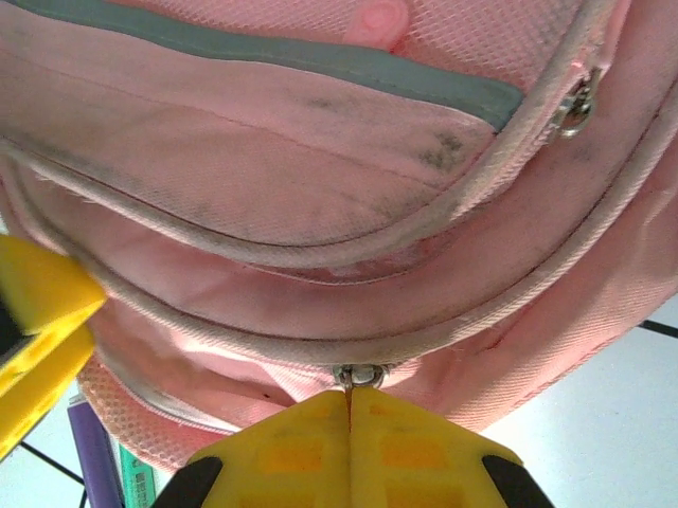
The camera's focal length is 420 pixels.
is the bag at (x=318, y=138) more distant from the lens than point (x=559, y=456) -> no
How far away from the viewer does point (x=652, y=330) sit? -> 17.1 cm
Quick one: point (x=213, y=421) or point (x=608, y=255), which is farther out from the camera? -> point (x=213, y=421)
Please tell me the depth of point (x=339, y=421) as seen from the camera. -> 7.5 cm
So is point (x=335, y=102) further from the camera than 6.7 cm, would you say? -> yes
